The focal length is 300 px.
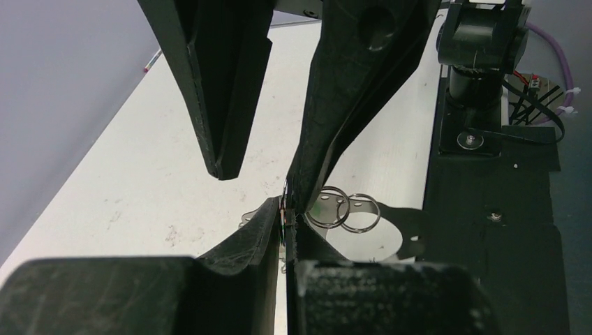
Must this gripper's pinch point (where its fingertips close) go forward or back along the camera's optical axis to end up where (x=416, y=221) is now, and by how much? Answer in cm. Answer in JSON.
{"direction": "forward", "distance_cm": 21.1}

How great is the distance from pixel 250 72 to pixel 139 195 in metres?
0.506

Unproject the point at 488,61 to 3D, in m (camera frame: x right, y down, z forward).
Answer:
(0.207, -0.117, 0.318)

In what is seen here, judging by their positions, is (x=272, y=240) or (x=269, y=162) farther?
(x=269, y=162)

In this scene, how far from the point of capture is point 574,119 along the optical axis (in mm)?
365

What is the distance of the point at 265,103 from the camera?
56.6 centimetres

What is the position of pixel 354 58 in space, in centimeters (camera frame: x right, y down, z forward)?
(1.5, -2.7, 7.3)

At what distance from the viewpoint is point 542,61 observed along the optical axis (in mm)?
425

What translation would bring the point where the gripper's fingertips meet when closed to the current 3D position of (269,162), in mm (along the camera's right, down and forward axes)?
(-34, -31, 335)

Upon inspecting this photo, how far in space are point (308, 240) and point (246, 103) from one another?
6.2cm

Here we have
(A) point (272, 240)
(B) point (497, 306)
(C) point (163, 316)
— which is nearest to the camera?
(C) point (163, 316)

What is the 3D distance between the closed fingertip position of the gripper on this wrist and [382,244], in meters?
0.247

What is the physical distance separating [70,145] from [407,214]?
730 mm

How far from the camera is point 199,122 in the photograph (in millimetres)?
107

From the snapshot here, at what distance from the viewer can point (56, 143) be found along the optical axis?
2.151ft

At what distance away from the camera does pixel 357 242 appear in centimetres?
36.9

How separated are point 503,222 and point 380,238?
0.133m

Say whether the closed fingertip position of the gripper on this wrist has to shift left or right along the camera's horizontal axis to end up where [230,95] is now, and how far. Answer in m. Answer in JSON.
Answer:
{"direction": "left", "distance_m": 0.018}

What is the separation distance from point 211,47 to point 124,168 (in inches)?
23.42

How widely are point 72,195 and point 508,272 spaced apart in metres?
0.738

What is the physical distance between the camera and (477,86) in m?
0.372

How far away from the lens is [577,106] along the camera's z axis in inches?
14.71

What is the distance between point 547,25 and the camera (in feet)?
1.492

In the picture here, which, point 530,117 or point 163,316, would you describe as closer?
point 163,316

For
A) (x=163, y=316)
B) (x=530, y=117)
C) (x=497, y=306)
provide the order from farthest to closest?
(x=530, y=117) → (x=497, y=306) → (x=163, y=316)

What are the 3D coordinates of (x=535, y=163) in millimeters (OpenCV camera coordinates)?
(282, -9, 350)
